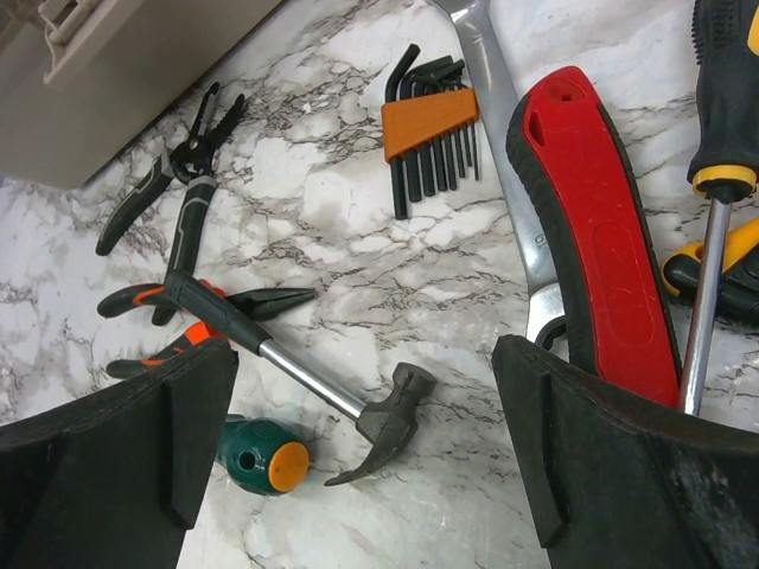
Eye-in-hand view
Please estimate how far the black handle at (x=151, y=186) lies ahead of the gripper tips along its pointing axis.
20.0 cm

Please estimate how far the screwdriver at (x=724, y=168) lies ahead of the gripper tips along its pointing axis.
3.9 cm

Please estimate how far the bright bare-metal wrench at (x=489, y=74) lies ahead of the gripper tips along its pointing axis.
13.4 cm

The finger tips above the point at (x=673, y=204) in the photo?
Nope

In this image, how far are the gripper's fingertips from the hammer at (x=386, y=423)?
6.0 cm

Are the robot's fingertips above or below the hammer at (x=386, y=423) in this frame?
Above

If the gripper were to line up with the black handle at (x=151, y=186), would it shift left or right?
Left

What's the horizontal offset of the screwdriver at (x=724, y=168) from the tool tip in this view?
Right: 11.3 cm

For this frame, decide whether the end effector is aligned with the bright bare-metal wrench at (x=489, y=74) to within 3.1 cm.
Nope

